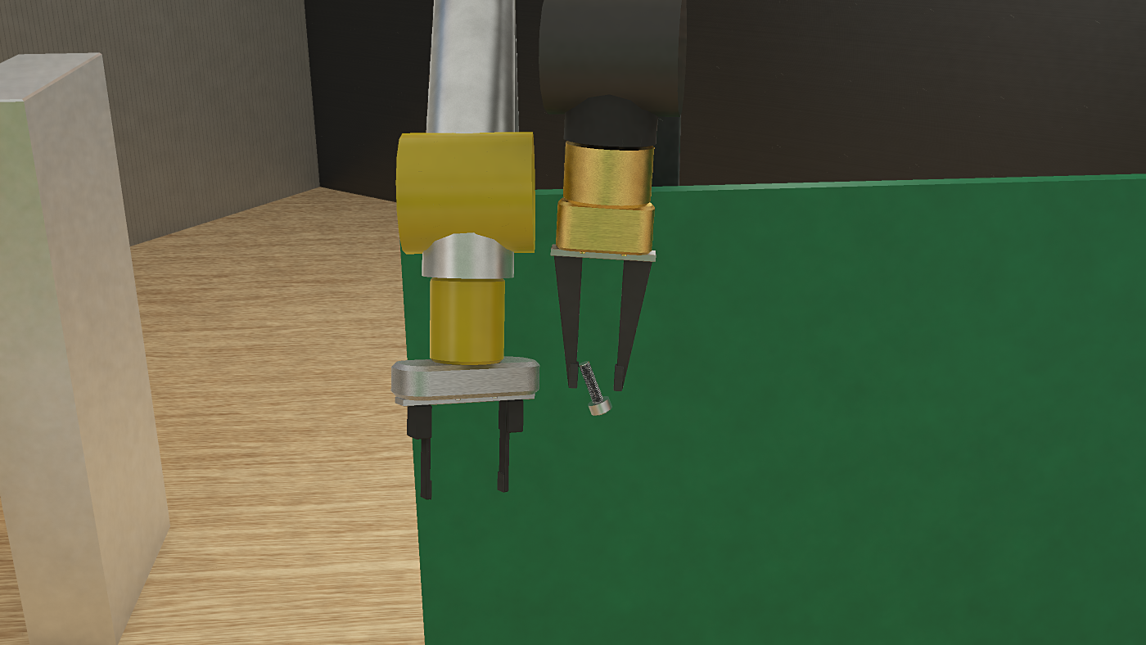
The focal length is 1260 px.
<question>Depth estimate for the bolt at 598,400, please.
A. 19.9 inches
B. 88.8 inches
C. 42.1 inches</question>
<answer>C</answer>
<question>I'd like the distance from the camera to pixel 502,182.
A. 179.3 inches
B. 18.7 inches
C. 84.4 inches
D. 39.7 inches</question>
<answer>D</answer>
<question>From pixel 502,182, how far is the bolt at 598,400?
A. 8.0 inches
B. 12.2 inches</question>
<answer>A</answer>
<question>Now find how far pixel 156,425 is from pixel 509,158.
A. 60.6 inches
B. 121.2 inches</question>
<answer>B</answer>
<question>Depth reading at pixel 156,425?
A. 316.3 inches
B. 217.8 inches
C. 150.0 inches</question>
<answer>C</answer>
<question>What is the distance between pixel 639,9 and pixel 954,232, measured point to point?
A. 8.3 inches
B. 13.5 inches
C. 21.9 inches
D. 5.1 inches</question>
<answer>C</answer>
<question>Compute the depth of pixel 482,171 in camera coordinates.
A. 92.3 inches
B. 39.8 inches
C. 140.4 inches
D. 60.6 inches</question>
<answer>B</answer>
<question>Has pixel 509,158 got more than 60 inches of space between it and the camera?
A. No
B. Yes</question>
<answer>A</answer>
